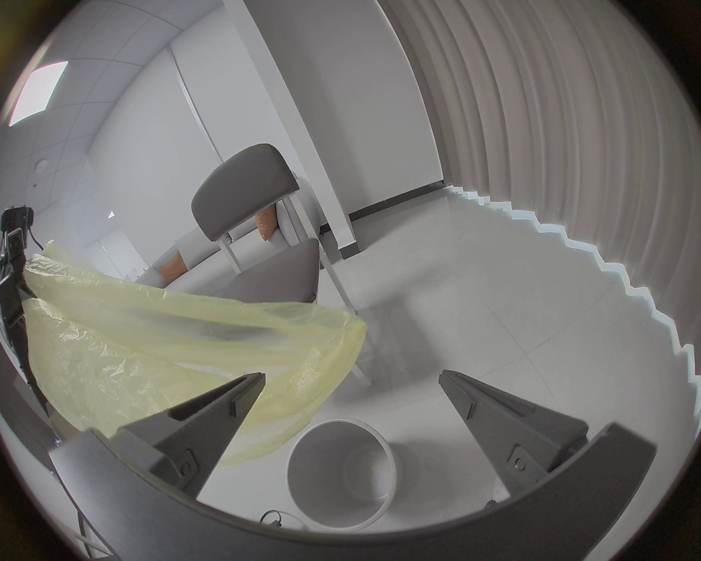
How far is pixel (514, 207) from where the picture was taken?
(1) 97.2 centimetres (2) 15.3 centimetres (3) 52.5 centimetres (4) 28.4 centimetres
1
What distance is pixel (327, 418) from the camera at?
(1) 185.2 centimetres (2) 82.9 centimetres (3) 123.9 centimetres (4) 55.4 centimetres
4
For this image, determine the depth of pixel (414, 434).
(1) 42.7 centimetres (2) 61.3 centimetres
1
